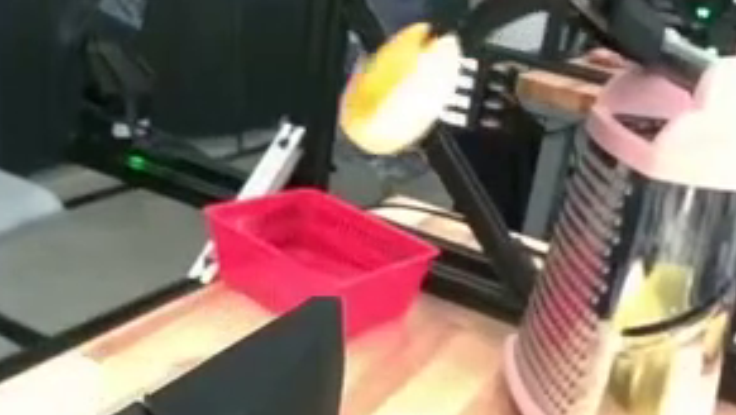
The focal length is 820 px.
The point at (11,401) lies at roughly 501 mm from the camera.
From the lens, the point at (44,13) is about 2892 mm away.
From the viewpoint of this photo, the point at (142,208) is 3007 mm away.
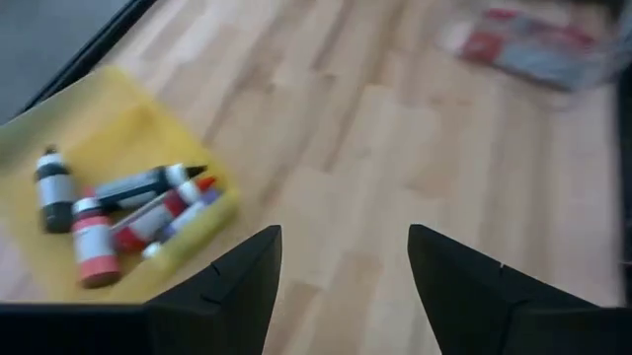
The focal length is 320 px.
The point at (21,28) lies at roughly 521 mm from the camera.
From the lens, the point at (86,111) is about 442 mm away.
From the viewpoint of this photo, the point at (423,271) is 95 mm away.
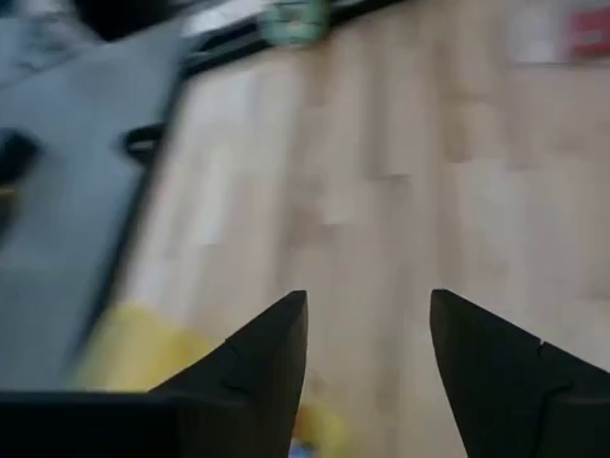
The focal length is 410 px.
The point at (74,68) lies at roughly 3567 mm from the camera.
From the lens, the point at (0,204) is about 2907 mm away.
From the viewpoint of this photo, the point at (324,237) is 417 mm away.
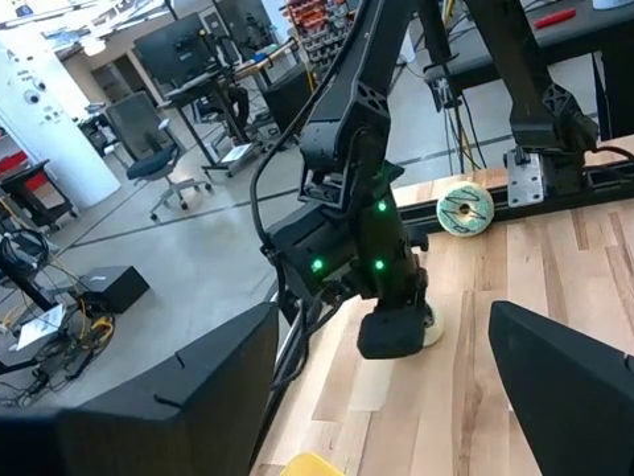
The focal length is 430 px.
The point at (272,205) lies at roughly 3645 mm from the camera.
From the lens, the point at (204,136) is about 5405 mm away.
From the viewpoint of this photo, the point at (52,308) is 3334 mm away.
